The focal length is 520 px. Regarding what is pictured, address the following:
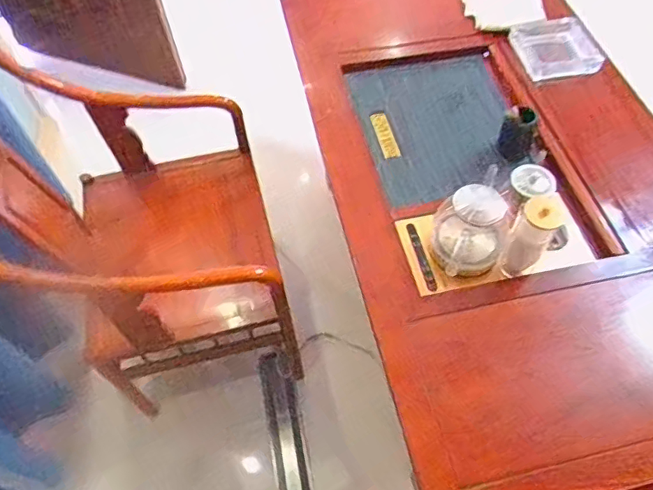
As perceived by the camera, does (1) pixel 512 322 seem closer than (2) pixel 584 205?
Yes

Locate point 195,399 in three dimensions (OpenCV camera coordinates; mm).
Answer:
(-374, 443, 1487)

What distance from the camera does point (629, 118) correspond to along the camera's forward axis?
4.238 feet

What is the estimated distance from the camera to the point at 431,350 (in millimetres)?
897

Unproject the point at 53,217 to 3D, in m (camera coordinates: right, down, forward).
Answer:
(-0.599, -0.059, 1.191)

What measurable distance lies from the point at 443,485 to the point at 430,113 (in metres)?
0.904

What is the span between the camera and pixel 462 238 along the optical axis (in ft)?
3.013

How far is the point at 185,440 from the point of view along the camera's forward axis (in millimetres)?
1453

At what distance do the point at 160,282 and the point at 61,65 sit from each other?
1881 millimetres

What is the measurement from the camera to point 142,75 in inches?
91.40

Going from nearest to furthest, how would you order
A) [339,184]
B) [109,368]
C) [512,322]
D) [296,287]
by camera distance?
[512,322], [339,184], [109,368], [296,287]

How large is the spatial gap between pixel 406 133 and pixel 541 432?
768 mm

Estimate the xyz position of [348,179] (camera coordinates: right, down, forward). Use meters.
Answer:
(0.047, -0.132, 1.088)

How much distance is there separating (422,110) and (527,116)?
1.049 ft

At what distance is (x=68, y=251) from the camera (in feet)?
3.988

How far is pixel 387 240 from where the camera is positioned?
3.476ft

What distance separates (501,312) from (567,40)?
2.931ft

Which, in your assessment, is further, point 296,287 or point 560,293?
point 296,287

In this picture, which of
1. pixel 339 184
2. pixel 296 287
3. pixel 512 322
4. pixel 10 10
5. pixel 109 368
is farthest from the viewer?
pixel 10 10

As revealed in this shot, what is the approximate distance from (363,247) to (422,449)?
392 mm

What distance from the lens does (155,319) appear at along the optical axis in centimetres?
112.4

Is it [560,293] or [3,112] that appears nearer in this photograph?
[560,293]

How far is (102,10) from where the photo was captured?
2.207m
